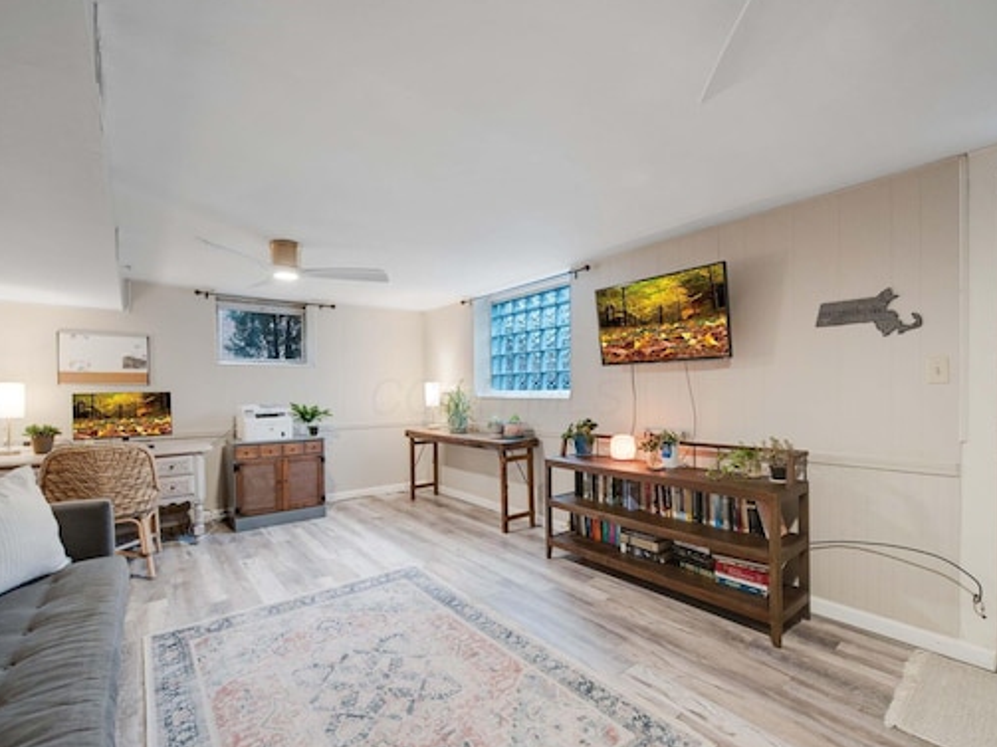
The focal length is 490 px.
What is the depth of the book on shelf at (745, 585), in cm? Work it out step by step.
Opposite edges: (715, 579), (768, 590)
True span ≈ 28.5 cm
Apparent span = √((768 − 715)² + (590 − 579)²) = 54 px
Distance = focal length × true span / apparent span = 490 × 28.5 / 54 = 258.6 cm
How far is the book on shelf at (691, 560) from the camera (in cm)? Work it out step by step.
Opposite edges: (674, 551), (714, 566)
True span ≈ 25.5 cm
Apparent span = √((714 − 674)² + (566 − 551)²) = 43 px
Distance = focal length × true span / apparent span = 490 × 25.5 / 43 = 290.6 cm
